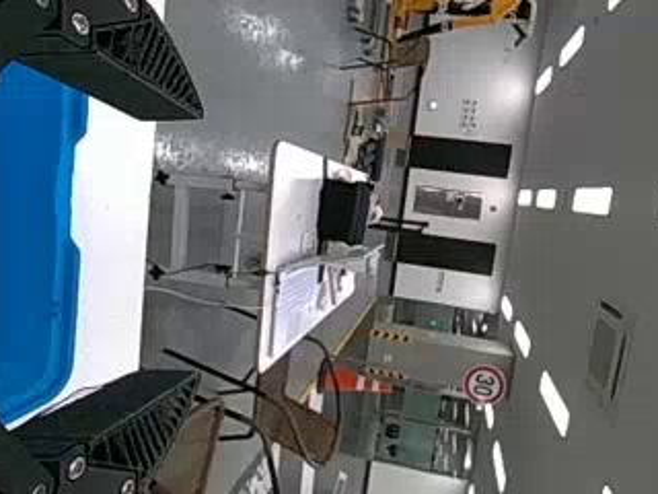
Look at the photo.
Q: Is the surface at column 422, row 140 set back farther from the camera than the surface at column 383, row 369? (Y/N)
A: Y.
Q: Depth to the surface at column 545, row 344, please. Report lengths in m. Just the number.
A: 5.47
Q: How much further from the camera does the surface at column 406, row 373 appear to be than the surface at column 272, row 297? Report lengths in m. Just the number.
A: 5.80
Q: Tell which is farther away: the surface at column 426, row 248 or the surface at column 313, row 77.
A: surface at column 426, row 248
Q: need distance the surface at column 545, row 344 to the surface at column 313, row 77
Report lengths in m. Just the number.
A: 4.36
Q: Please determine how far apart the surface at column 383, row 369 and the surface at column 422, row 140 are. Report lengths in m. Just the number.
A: 4.28
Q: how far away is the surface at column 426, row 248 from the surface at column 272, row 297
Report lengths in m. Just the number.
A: 7.61
